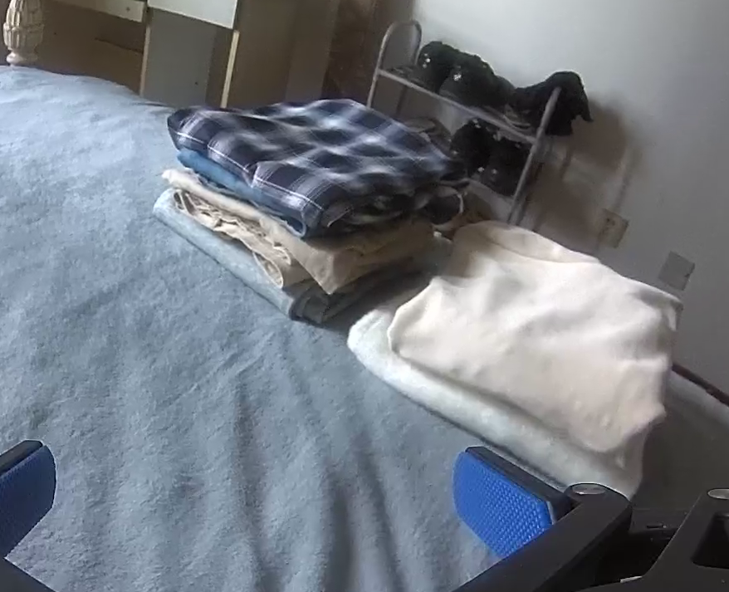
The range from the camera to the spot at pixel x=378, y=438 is 49 centimeters.
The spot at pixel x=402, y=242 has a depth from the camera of 64 centimeters.
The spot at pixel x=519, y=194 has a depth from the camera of 144 centimeters.
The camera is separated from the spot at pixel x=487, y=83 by 139 centimeters.
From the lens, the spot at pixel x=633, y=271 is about 158 centimeters away.
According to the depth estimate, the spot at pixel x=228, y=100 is 141 centimeters from the camera.
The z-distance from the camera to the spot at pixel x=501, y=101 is 141 centimeters.
